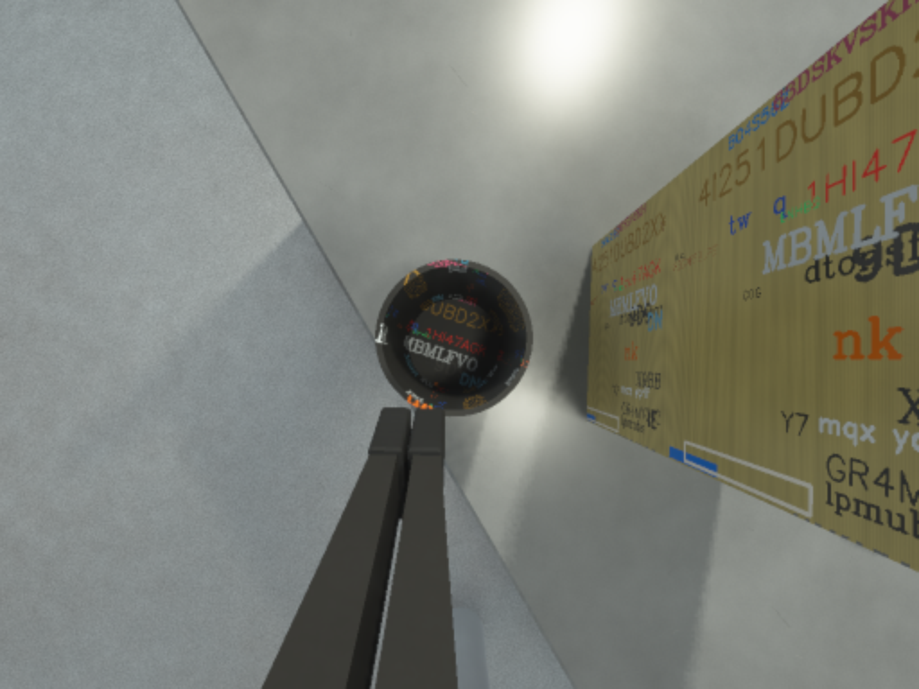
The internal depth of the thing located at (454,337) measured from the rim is 6.4 cm.
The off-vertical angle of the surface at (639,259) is 0 degrees.
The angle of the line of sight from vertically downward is 2 degrees.
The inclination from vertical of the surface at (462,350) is 90 degrees.
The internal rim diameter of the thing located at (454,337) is 5.0 cm.
